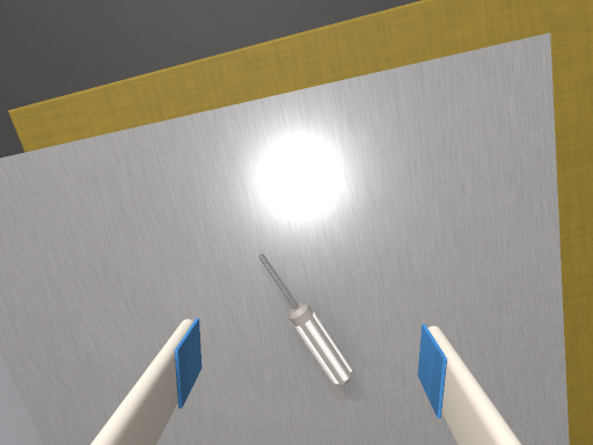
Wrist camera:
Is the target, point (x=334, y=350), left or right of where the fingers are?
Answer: right
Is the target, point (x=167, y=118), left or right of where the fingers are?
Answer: left
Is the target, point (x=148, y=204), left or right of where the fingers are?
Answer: left
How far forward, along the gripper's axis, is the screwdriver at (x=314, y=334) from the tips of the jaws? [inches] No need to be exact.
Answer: 4
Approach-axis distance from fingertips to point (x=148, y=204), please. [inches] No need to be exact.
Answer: 5
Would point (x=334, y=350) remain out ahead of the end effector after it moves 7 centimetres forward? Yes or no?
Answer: yes
